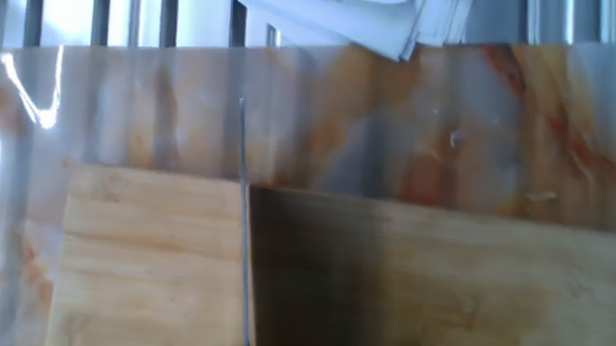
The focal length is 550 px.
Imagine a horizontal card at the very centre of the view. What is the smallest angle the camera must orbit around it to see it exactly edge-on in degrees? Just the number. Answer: 83
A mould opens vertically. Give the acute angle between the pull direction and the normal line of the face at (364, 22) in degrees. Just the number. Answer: 8
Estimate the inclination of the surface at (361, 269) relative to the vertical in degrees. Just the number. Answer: 89
